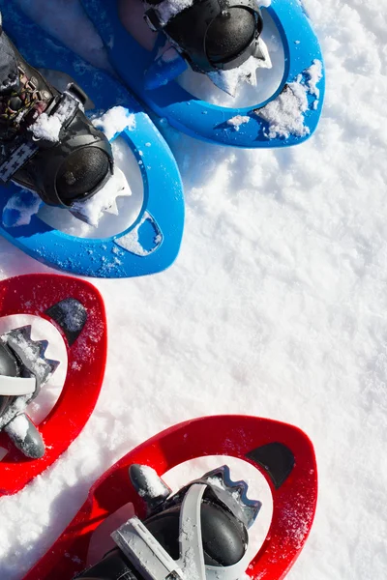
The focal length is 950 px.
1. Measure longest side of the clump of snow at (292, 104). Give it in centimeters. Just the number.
10.8
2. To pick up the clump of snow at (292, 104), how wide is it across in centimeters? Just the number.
5.4
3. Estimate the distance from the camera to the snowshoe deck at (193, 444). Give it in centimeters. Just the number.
109.1
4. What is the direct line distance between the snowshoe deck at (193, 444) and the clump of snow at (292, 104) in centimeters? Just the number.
41.4
